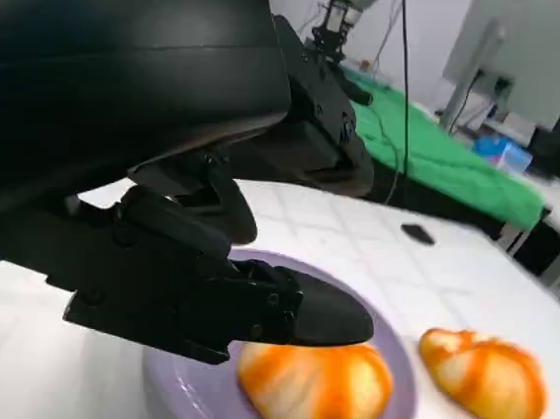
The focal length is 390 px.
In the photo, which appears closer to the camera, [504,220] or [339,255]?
[339,255]

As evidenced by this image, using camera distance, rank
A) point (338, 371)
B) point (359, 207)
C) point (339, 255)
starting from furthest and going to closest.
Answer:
point (359, 207) → point (339, 255) → point (338, 371)

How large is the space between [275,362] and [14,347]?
0.508ft

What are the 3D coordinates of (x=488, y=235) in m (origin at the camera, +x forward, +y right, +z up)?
(0.707, 0.389, -0.049)

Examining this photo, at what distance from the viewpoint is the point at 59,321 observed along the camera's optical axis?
0.26 metres

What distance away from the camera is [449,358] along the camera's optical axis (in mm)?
313

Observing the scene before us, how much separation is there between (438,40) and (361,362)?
1776 millimetres

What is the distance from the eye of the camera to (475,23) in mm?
1161

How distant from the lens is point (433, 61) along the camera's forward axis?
1.71m

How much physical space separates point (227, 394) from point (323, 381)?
0.06 meters

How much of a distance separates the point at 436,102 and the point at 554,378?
163.3cm

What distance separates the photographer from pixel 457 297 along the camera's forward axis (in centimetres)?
46.3

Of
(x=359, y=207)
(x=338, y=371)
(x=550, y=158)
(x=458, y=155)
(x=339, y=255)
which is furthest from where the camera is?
(x=550, y=158)

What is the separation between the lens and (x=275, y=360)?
23.6cm

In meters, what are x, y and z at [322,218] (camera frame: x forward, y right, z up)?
(0.528, 0.057, -0.013)

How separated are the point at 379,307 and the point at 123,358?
0.25 meters

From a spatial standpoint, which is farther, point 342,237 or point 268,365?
point 342,237

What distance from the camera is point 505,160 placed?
3.134 ft

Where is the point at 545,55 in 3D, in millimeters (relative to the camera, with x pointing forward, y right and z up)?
(930, 653, 380)

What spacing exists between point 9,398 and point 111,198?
9.00 inches

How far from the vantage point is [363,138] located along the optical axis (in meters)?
0.60

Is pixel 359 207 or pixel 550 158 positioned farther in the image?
pixel 550 158

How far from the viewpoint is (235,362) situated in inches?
10.40
